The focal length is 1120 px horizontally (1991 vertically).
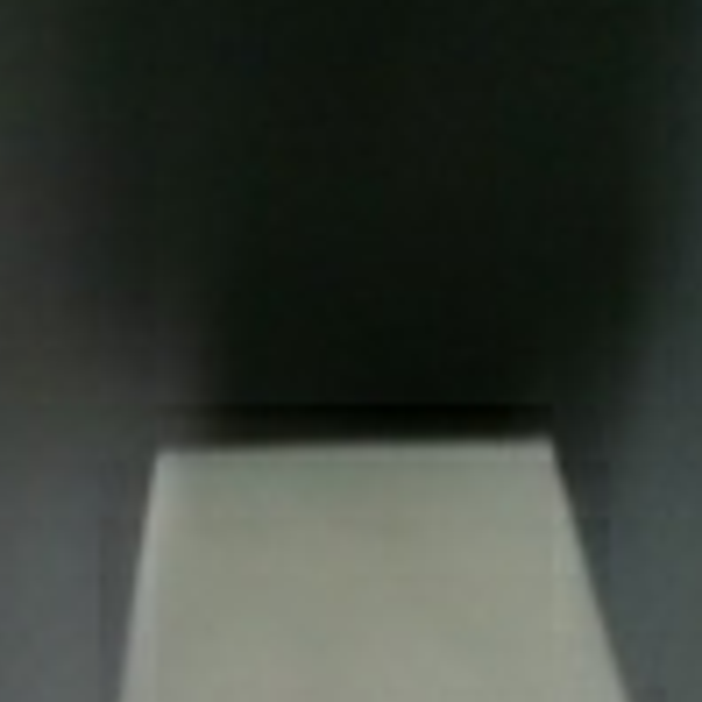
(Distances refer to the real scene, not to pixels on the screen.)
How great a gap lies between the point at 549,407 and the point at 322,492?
3.1 cm

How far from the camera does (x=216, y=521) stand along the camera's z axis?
7.7cm

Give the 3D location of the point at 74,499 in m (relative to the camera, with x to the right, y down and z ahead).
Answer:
(-0.026, 0.008, 0.102)

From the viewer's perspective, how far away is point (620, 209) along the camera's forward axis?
0.10 metres

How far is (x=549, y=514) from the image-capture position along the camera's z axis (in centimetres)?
7.9

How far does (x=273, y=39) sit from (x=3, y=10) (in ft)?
0.07

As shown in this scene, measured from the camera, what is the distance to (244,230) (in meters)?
0.10

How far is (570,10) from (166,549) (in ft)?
0.14

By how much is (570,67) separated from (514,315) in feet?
0.04

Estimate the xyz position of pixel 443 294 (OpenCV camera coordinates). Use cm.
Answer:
(0.8, -0.3, 10.0)

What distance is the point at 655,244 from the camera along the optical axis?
0.10 meters

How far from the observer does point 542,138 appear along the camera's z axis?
0.10m

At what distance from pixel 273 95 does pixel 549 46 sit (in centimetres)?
2.3

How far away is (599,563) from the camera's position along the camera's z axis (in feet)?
0.35

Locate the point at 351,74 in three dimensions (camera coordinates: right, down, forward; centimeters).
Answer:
(0.0, -1.3, 9.6)

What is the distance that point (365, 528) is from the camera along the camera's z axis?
0.254 ft

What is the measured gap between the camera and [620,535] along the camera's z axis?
10.6 centimetres
